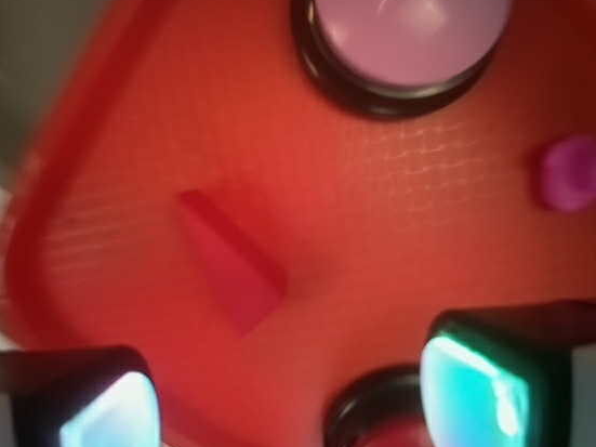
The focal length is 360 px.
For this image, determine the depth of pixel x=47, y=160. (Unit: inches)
5.8 inches.
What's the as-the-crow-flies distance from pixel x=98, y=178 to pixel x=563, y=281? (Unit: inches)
8.6 inches.
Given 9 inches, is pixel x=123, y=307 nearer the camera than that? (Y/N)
Y.
